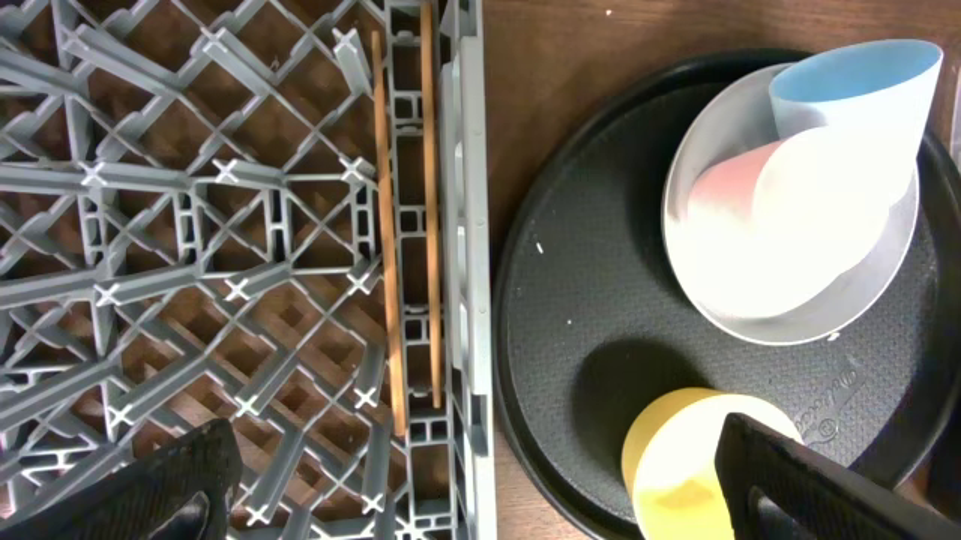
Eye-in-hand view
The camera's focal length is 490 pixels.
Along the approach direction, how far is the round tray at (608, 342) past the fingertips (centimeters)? About 21.1 centimeters, forward only.
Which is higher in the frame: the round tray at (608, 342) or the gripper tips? The round tray at (608, 342) is higher in the frame.
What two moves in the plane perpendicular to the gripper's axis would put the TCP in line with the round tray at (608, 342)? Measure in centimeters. The gripper should go 8.8 centimeters to the right and 12.1 centimeters down.
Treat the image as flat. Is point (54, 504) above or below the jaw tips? Point (54, 504) appears below the jaw tips in the image.
